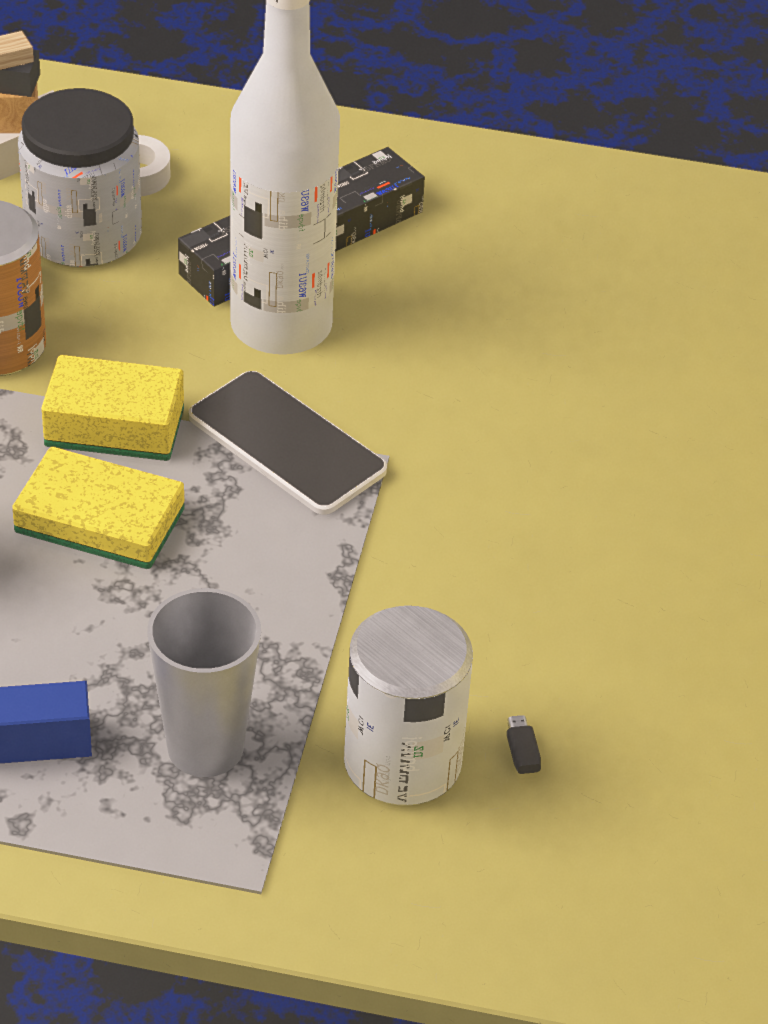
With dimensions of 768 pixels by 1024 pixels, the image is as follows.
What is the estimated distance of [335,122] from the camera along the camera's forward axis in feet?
5.679

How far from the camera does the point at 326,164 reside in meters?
1.739

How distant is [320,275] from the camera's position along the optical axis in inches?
71.15

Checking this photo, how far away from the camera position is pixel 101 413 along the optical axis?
1733 millimetres

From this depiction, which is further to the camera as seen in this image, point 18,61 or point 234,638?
point 18,61

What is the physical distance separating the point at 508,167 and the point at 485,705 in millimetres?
570

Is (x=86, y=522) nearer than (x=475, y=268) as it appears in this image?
Yes

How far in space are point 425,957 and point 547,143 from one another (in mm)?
806

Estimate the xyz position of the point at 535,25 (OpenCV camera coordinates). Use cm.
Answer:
(22.1, -71.0, 365.7)

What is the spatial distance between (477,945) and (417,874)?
0.202 feet

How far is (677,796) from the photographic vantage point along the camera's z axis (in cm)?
156.8

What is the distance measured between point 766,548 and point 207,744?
0.435 meters

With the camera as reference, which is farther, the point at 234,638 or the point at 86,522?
the point at 86,522

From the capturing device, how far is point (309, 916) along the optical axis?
58.71 inches

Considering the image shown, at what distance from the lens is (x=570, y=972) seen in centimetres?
147.1

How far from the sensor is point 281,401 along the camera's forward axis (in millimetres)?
1792

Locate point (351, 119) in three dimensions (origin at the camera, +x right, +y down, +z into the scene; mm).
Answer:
(-27, -321, 2053)
